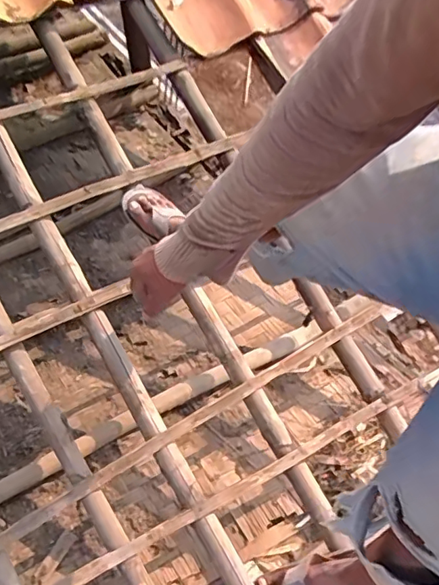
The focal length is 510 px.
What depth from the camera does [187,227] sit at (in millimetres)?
600

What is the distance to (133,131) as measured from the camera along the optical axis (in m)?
2.109

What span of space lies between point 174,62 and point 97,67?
97.0 centimetres

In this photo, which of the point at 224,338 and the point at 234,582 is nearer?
the point at 234,582

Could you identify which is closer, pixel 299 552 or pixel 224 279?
pixel 224 279

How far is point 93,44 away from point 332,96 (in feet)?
6.936

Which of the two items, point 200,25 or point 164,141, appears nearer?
point 200,25

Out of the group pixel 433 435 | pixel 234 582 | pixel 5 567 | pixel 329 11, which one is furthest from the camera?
pixel 329 11

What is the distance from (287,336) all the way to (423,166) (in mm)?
971

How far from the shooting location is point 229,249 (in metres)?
0.628

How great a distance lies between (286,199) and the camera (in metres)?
0.549

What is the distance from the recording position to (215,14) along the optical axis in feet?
4.689

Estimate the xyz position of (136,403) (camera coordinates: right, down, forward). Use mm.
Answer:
(-184, 244, 1076)

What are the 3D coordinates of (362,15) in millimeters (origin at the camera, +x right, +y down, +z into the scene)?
(88, -179, 401)

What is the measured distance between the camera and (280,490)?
1.318 m

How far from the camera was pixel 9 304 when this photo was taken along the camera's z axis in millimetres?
1594

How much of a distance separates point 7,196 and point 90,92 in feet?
2.446

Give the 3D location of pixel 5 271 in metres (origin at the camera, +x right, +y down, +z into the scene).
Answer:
(-0.720, -0.068, 1.639)

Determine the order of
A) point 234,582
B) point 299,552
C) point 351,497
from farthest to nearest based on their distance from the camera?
point 299,552 → point 234,582 → point 351,497

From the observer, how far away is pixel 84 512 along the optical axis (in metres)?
1.186

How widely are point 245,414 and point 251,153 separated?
1027 millimetres

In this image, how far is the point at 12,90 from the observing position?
7.066 feet

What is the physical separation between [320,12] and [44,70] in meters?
1.240
